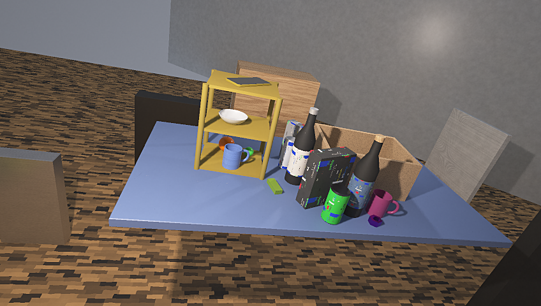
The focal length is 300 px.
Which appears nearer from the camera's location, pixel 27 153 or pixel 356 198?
pixel 356 198

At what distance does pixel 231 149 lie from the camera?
3.782 ft

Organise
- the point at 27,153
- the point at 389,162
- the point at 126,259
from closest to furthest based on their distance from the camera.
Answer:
the point at 389,162 < the point at 27,153 < the point at 126,259

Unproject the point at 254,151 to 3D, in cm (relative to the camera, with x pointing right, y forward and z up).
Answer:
(-6.8, 129.8, 0.7)

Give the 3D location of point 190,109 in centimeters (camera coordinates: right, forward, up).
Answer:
(-61.2, 226.7, 33.4)

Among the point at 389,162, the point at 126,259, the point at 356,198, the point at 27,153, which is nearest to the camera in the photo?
the point at 356,198

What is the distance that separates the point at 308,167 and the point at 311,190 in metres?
0.076

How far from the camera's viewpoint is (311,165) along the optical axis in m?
0.969

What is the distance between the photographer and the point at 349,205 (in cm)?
101.8

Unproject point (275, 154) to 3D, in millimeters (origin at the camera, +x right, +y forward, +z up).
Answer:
(22, 1335, -7)

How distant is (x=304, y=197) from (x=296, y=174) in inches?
5.07

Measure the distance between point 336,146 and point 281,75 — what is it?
1.120 metres

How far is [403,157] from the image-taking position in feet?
4.066

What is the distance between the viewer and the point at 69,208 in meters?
2.034

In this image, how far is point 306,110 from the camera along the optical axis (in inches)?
96.59

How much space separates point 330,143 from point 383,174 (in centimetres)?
29.1

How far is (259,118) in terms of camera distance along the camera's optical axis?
1227 mm

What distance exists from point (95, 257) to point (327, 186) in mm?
1506

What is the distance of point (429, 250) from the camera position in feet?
7.998

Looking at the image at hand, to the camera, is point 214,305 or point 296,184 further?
point 214,305

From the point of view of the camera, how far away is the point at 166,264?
1.799 metres

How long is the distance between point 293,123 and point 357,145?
0.337 m
